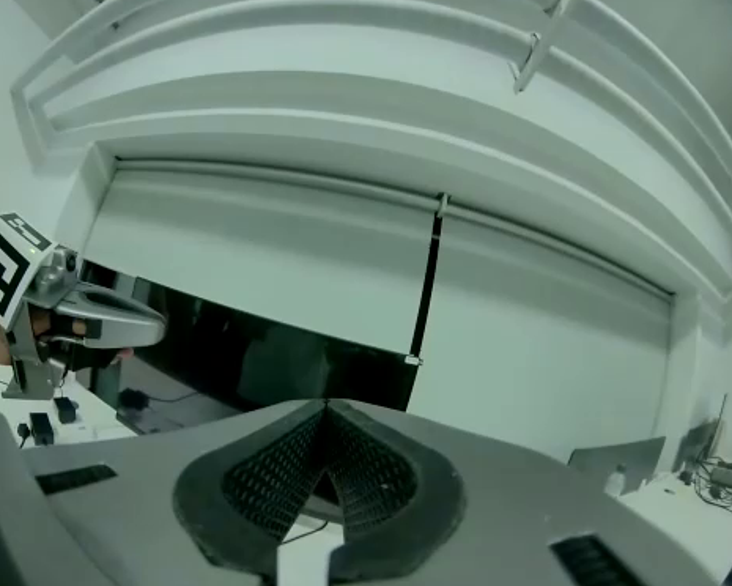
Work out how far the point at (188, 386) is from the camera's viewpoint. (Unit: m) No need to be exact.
0.38 m
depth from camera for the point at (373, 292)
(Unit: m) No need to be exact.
0.86 m
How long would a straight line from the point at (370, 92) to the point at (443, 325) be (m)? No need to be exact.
0.86 m
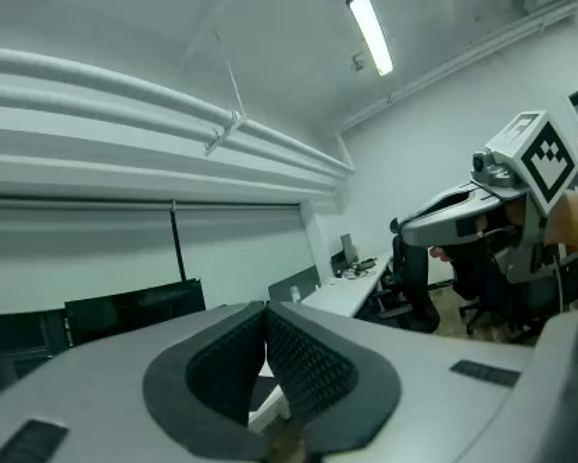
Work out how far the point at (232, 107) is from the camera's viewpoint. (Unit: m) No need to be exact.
1.91 m
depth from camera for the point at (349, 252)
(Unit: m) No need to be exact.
2.85 m
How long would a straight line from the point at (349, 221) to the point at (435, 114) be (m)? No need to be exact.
2.12 m
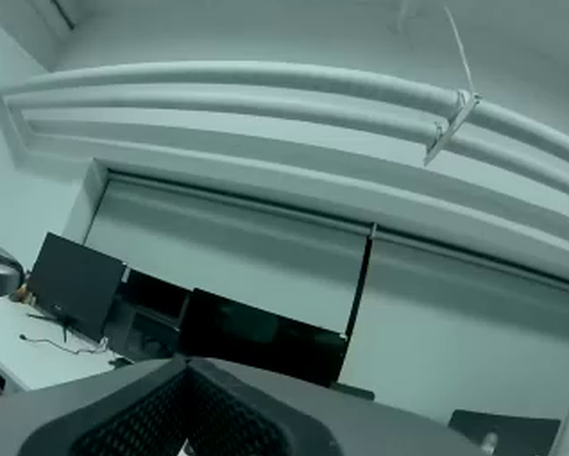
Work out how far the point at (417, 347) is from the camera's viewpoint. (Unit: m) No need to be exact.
1.42 m
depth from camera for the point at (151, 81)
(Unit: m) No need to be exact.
1.03 m
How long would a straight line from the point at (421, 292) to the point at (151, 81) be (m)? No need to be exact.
1.73 m
